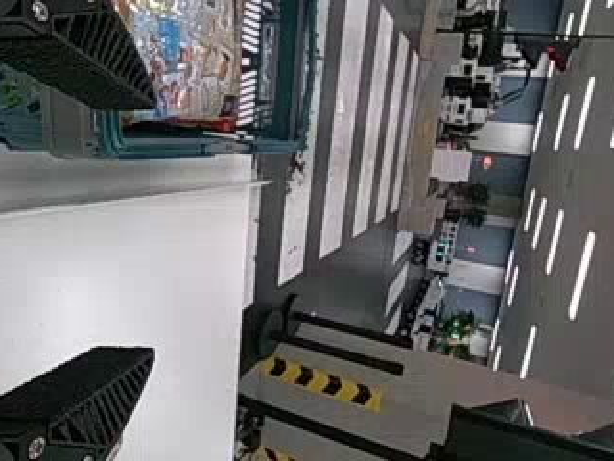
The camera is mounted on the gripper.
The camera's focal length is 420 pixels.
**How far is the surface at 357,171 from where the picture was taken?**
4.0 metres

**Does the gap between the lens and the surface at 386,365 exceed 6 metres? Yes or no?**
no

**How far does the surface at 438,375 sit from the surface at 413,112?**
4.5 metres

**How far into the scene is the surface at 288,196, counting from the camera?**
2.7 metres

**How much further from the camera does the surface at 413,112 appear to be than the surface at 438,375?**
3.5 metres

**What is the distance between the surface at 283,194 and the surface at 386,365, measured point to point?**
1.2 metres

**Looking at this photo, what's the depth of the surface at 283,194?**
2.6 metres

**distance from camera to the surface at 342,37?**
3.0 metres

